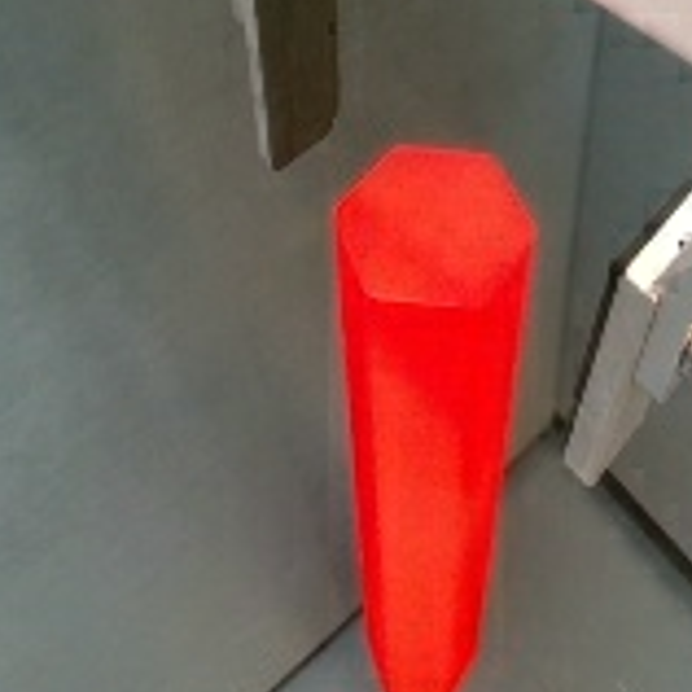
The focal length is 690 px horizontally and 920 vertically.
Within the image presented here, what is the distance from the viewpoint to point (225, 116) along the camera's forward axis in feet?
0.769

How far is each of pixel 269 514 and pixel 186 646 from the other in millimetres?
42

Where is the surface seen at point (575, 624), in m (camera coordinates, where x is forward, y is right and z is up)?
(0.249, 0.087, -0.079)

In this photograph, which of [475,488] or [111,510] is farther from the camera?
[111,510]

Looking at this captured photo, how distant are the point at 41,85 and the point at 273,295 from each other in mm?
84

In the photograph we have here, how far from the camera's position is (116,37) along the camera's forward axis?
0.726 feet

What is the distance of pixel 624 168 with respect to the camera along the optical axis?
28.0 cm

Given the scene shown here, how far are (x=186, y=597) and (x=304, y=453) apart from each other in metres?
0.054

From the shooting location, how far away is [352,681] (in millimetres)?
245

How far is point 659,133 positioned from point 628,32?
0.123 feet

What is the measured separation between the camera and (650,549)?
26.3cm

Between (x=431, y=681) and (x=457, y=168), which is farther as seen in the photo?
(x=431, y=681)

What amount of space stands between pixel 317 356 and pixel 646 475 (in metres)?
0.133

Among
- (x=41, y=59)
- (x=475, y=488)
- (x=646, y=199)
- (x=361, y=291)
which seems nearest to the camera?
(x=361, y=291)

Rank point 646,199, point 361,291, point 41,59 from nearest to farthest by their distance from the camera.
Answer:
point 361,291
point 41,59
point 646,199

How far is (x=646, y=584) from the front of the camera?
0.837 ft

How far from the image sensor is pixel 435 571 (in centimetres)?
18.4

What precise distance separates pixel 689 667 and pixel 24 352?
23.9 cm

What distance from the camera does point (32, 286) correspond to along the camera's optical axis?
0.211 meters

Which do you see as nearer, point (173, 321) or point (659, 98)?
point (173, 321)

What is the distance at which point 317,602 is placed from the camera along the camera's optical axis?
0.245 metres

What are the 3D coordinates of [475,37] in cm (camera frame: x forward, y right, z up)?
(27.0, 5.1, 9.0)

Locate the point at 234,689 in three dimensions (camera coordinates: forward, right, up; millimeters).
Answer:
(233, -38, -89)
